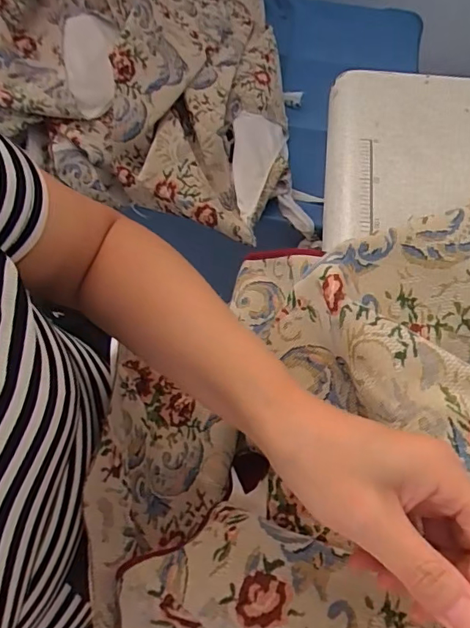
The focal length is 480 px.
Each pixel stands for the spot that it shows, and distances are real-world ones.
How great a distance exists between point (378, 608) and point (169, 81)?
596 mm

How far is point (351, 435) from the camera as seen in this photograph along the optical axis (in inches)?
8.65

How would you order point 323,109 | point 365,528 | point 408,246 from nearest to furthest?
point 365,528, point 408,246, point 323,109

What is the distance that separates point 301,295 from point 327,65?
21.44 inches

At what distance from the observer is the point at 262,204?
64.3cm

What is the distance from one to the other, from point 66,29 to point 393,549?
2.390 ft

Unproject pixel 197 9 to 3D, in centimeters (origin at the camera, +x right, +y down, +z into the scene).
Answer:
(-5.4, -44.0, 69.8)

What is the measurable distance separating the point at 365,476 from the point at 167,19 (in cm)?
64.3

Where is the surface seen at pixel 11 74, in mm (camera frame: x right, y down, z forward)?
(-271, -293, 604)

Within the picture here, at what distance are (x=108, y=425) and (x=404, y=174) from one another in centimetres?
35.7

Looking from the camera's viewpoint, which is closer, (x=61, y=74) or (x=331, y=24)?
(x=61, y=74)

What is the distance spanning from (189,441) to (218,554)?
0.506 ft

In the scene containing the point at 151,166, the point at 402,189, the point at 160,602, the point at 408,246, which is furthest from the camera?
the point at 151,166

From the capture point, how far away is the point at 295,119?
2.515 ft

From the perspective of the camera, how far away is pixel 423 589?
0.192m

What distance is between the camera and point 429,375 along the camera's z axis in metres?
0.316

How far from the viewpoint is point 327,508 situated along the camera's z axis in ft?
0.691

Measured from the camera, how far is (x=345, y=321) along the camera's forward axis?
34.6cm

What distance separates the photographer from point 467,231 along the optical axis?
0.376m

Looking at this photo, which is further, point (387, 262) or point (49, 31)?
point (49, 31)

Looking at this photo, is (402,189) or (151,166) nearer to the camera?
(402,189)

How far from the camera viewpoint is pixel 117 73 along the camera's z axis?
0.598 meters

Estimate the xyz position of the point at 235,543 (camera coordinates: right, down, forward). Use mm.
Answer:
(1, 160, 341)
